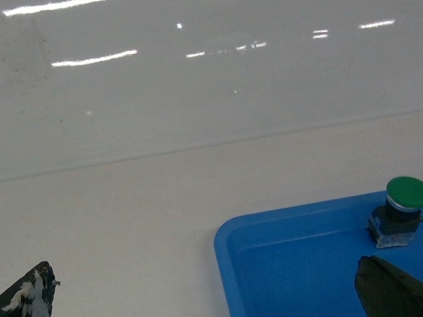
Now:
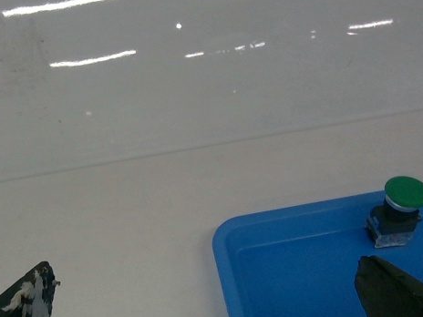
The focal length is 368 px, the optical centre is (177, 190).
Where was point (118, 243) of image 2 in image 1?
[119, 243]
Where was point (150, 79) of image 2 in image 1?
[152, 79]
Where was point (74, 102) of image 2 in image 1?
[75, 102]
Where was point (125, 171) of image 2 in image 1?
[126, 171]
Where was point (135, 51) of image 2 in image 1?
[136, 51]
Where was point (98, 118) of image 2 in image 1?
[99, 118]
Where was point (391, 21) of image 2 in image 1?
[393, 21]
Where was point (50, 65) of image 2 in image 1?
[52, 64]
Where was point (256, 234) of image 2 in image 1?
[258, 234]
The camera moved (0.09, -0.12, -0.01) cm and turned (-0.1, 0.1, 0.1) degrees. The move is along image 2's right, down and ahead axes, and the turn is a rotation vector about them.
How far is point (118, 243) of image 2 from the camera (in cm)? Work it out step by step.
In image 1: (119, 243)
Lens distortion: small
Corrected for the turn = (119, 243) rotated by (0.1, -0.1, -0.1) degrees = (118, 242)
Shift in y = 242 − 243 = -1 px, too small to triangulate
Estimated depth ≈ 42.9 cm
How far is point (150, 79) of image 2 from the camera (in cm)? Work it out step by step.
In image 1: (152, 79)
Lens distortion: small
Corrected for the turn = (152, 79) rotated by (0.1, -0.1, -0.1) degrees = (151, 78)
Shift in x = 151 − 150 = 1 px, too small to triangulate
Estimated depth ≈ 50.0 cm
